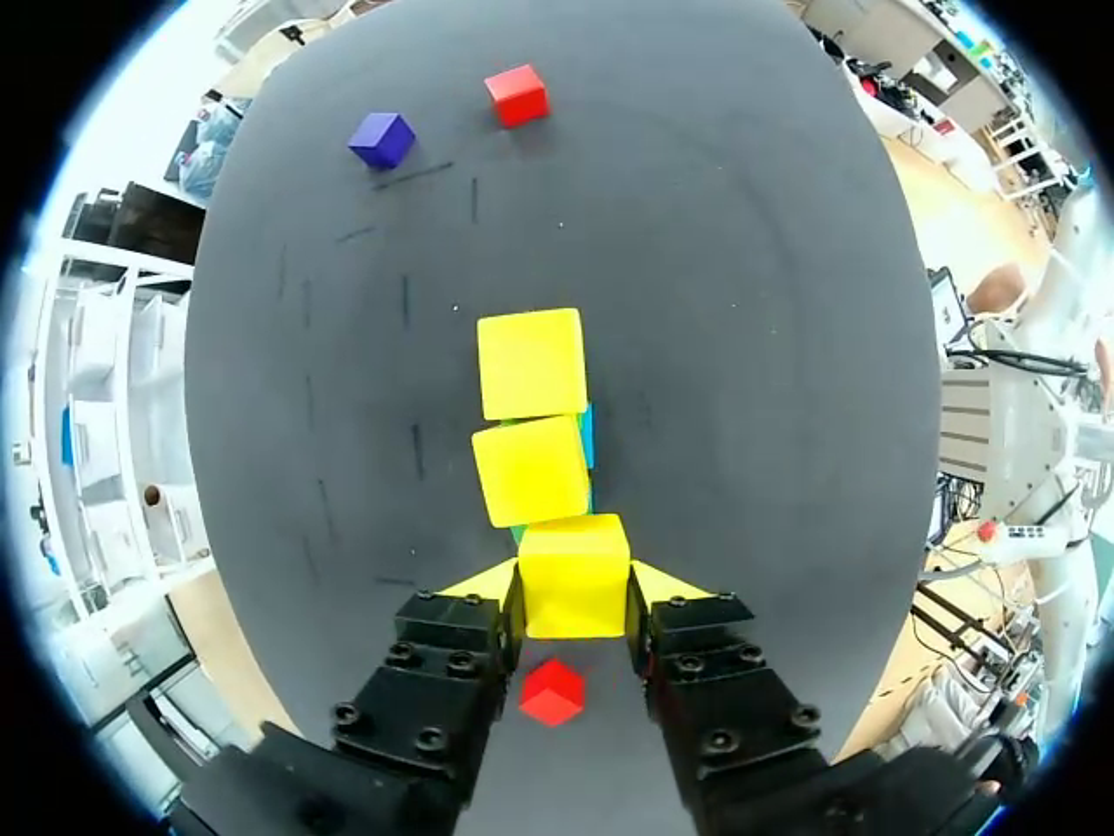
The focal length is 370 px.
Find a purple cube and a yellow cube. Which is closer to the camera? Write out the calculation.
Purple cube: pixel (380, 140), depth ~ 15.4 cm
Yellow cube: pixel (531, 352), depth ~ 10.3 cm
Compare the depths: 10.3 < 15.4
Closer to the camera: yellow cube
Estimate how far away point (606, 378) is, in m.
0.190
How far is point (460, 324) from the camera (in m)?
0.192
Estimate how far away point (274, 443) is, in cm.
20.5
